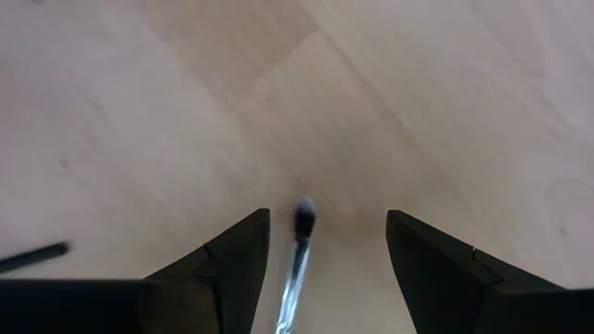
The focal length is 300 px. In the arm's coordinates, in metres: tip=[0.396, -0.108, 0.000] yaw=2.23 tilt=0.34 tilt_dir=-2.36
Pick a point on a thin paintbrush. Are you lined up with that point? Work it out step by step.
Thin paintbrush: at (297, 255)
Going straight down, the gripper lands at: (327, 219)
Gap right in the picture ~ -0.012 m
Gap up in the picture ~ -0.014 m
Picture right, in the arm's axes = (cos(yaw), sin(yaw)) = (cos(2.23), sin(2.23)) = (-0.612, 0.790)
Picture up, in the arm's axes = (-sin(yaw), cos(yaw)) = (-0.790, -0.612)
Move = gap right * picture right + gap up * picture up = -0.012 * (-0.612, 0.790) + (-0.014) * (-0.790, -0.612) = (0.018, -0.001) m
Goal = tip + move = (0.396, -0.108) + (0.018, -0.001) = (0.414, -0.109) m
Length of the move = sqrt(0.018**2 + (-0.001)**2) = 0.018 m
Lined up (within 0.02 m)? 0.018 < 0.02, so yes
